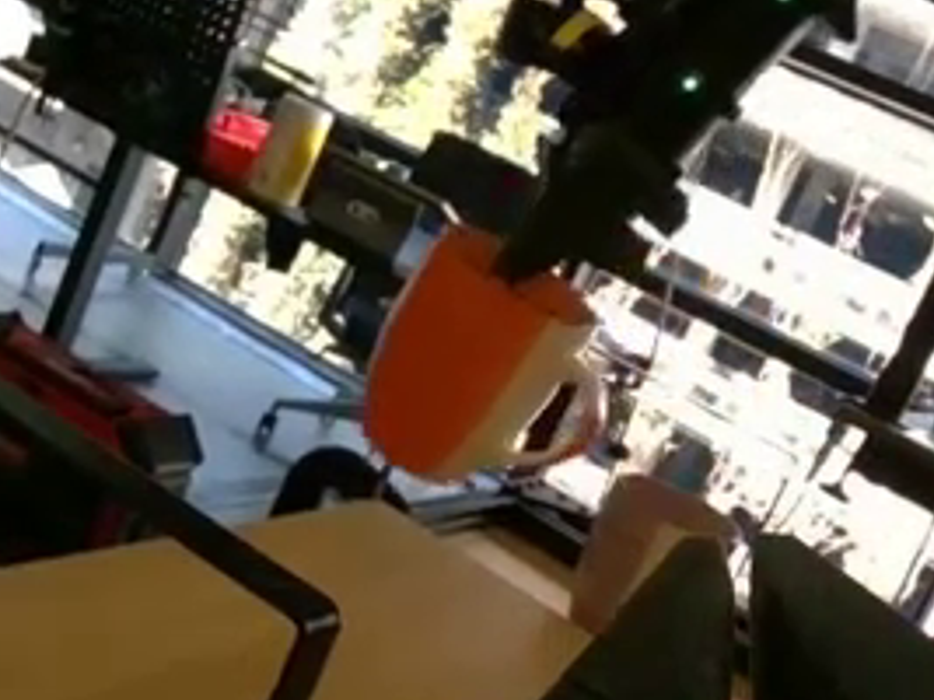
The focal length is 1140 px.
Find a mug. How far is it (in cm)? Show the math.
Position in the image: (480, 351)
Edges: (428, 478), (552, 279)
Size in the image = sqrt((552 - 428)^2 + (478 - 279)^2) = 234 px
True size: about 11.5 cm
Distance from the camera = focal length * true size / size in the image = 1140 * 11.5 / 234 = 56.0 cm
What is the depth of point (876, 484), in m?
1.31
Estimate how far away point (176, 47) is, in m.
2.28
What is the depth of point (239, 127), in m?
2.33
